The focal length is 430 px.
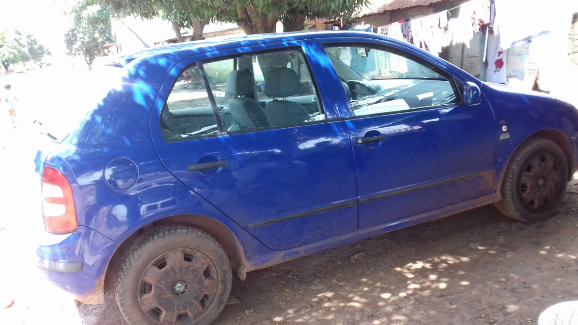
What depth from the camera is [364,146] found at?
2.85 metres

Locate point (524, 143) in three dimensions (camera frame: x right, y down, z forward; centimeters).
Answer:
(192, -16, 348)

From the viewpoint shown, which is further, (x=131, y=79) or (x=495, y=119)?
(x=495, y=119)

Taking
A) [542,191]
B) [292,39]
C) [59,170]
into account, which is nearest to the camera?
[59,170]

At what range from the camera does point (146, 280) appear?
2.49 meters

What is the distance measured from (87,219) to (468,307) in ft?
7.63

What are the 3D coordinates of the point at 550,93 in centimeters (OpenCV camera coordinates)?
(472, -124, 770)

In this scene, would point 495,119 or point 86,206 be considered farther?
point 495,119

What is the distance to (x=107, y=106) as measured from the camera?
2.43 m

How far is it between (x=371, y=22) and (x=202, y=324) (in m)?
11.5

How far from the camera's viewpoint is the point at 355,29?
963cm

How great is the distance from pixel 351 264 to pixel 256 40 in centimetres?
185

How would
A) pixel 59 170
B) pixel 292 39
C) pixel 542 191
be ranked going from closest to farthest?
pixel 59 170
pixel 292 39
pixel 542 191

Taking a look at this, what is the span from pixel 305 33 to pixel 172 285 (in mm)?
1875

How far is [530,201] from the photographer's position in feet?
11.9

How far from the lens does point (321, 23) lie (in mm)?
10961

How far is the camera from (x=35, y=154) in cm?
250

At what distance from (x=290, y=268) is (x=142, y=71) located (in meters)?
1.87

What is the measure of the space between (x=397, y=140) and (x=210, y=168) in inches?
51.3

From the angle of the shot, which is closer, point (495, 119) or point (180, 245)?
point (180, 245)

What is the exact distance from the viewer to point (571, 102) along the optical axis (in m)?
7.11

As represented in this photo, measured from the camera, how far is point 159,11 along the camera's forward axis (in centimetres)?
832

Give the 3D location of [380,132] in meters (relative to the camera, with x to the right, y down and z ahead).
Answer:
(0.62, -0.20, 2.90)
